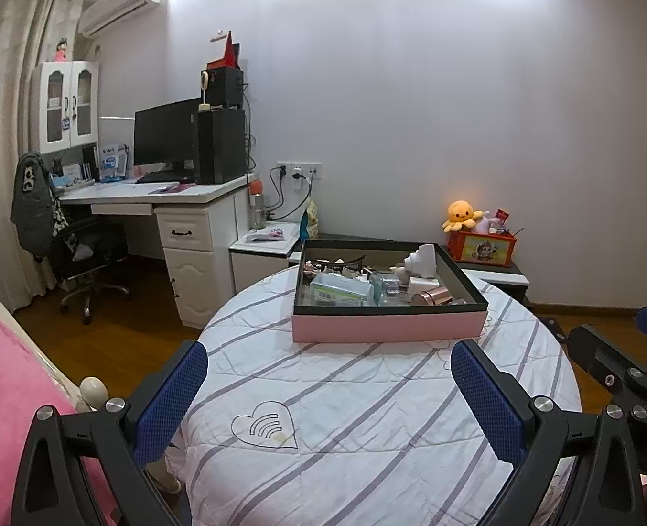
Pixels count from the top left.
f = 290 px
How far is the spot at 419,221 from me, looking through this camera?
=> 1.544 m
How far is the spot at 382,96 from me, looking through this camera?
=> 1.314 m
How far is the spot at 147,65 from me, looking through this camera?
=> 1.412 m
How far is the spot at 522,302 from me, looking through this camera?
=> 1.222 m
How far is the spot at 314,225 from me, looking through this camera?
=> 1.526 m
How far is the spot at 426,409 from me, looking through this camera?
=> 0.287 m
